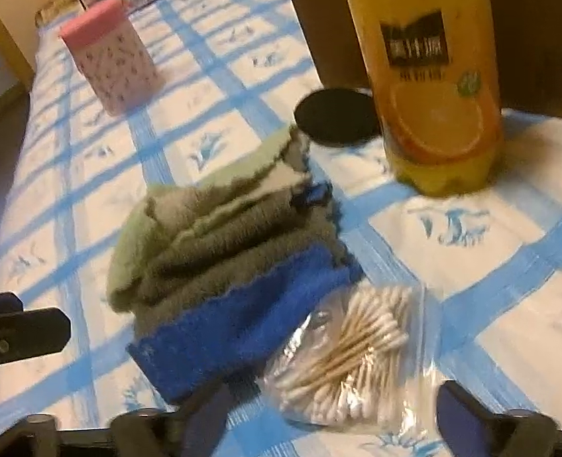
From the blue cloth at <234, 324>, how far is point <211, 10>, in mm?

678 mm.

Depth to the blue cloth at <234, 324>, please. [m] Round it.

0.26 m.

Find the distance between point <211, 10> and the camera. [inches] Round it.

31 in.

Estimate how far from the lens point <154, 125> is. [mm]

541 mm.

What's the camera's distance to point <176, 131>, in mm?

512 mm.

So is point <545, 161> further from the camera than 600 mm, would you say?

No.

